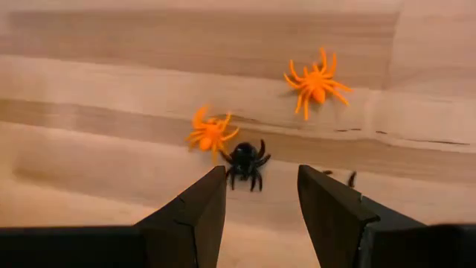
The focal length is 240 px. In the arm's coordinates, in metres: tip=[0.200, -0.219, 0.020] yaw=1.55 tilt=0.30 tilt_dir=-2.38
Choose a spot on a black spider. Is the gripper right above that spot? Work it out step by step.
Black spider: at (245, 159)
Where the gripper would land: (271, 160)
Offset right in the picture ~ -0.014 m
Offset up in the picture ~ 0.000 m
Picture right, in the arm's axes = (cos(yaw), sin(yaw)) = (cos(1.55), sin(1.55)) = (0.021, 1.000)
Picture up, in the arm's axes = (-sin(yaw), cos(yaw)) = (-1.000, 0.021)
Move = offset right * picture right + offset up * picture up = -0.014 * (0.021, 1.000) + 0.000 * (-1.000, 0.021) = (0.000, -0.014) m
New position = tip + move = (0.200, -0.219) + (0.000, -0.014) = (0.200, -0.233) m
Length of the move = sqrt(0.000**2 + (-0.014)**2) = 0.014 m
Lined up (within 0.02 m)? 0.014 < 0.02, so yes
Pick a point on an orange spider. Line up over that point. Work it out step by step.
Orange spider: at (207, 134)
Where the gripper would land: (271, 160)
Offset right in the picture ~ -0.036 m
Offset up in the picture ~ 0.014 m
Picture right, in the arm's axes = (cos(yaw), sin(yaw)) = (cos(1.55), sin(1.55)) = (0.021, 1.000)
Picture up, in the arm's axes = (-sin(yaw), cos(yaw)) = (-1.000, 0.021)
Move = offset right * picture right + offset up * picture up = -0.036 * (0.021, 1.000) + 0.014 * (-1.000, 0.021) = (-0.015, -0.036) m
New position = tip + move = (0.200, -0.219) + (-0.015, -0.036) = (0.185, -0.255) m
Length of the move = sqrt((-0.015)**2 + (-0.036)**2) = 0.039 m
Lined up to begin with (within 0.02 m)? 0.039 >= 0.02, so no
